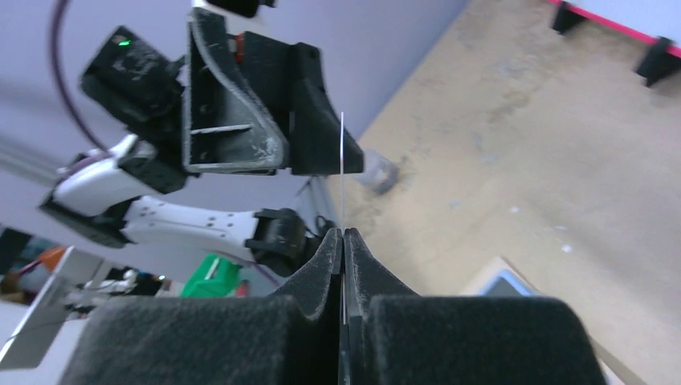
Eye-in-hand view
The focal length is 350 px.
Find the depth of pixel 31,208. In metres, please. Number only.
0.779
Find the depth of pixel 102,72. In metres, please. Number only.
0.255
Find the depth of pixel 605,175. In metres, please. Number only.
0.313
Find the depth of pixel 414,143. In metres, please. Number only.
0.574
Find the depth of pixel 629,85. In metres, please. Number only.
0.334
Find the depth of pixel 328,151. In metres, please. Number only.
0.224
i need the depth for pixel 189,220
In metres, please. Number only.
0.494
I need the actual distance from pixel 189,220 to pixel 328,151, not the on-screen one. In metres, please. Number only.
0.350
